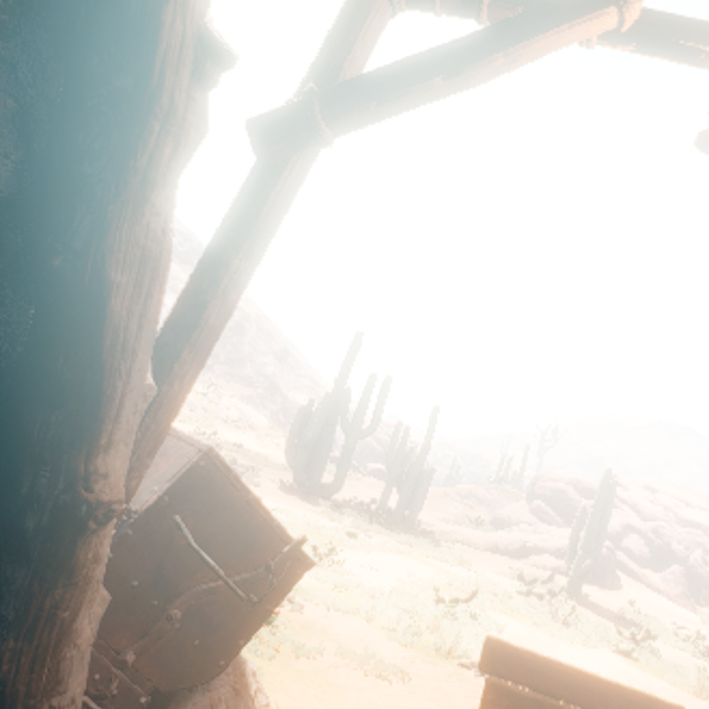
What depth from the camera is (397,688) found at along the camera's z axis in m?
7.43

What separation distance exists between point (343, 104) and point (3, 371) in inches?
77.0

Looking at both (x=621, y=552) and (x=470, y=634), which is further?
(x=621, y=552)

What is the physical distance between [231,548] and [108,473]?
1777 mm

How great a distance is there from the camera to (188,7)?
6.45ft

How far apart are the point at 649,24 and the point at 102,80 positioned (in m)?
2.92

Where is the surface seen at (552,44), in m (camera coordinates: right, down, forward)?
(1.05, -1.65, 3.35)

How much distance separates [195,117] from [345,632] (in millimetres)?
7897

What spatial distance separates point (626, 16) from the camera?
3231 mm

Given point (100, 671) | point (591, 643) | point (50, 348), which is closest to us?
point (50, 348)

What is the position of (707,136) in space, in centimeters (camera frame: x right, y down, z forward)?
(182, -112, 322)

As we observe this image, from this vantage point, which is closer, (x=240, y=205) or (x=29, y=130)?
(x=29, y=130)

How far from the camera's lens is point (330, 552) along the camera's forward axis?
42.7 ft

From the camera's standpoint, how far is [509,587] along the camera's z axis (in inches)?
652

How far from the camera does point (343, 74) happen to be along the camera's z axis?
3664 millimetres

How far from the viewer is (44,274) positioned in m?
2.08

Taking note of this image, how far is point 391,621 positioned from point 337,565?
286 cm

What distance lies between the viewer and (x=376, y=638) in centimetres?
910

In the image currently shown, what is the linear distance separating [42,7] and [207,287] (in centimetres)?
173

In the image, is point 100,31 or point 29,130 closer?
point 100,31

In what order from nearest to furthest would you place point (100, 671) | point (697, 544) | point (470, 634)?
point (100, 671) → point (470, 634) → point (697, 544)

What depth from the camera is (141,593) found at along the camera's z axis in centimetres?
382

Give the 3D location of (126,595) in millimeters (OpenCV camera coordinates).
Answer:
(-1080, 1138, 3786)
